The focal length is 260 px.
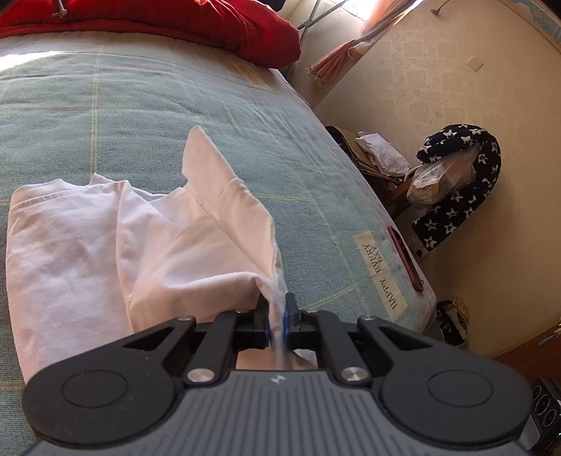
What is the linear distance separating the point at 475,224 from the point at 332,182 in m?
1.170

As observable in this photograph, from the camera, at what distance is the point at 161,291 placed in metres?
0.133

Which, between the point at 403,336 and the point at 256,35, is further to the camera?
the point at 256,35

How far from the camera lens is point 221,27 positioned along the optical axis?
0.530 m

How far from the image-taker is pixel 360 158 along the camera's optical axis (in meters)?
1.087

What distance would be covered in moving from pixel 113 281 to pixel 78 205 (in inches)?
2.95

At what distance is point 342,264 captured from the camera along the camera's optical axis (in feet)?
1.201

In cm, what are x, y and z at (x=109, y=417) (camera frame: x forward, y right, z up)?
(4.0, -3.9, -4.1)

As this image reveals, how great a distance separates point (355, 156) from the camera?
106.2cm

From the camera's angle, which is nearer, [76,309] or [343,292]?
[76,309]

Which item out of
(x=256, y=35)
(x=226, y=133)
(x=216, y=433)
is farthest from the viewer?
(x=256, y=35)

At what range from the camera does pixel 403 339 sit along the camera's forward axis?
0.079m

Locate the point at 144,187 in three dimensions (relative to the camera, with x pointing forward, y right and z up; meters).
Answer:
(0.233, -0.131, 0.049)

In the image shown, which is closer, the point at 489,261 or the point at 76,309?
the point at 76,309

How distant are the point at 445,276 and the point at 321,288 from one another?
136.9 cm

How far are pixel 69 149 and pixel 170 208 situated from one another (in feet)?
0.455

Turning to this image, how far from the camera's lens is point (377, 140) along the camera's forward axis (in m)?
1.201

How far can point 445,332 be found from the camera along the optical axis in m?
1.280

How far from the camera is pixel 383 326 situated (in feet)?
0.285

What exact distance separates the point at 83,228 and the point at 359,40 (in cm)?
193.3

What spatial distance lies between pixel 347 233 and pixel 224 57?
0.577 meters

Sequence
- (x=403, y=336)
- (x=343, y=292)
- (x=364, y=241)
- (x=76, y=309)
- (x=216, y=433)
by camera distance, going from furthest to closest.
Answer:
(x=364, y=241)
(x=343, y=292)
(x=76, y=309)
(x=403, y=336)
(x=216, y=433)

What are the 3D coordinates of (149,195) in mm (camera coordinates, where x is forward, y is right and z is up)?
(218, -117, 38)
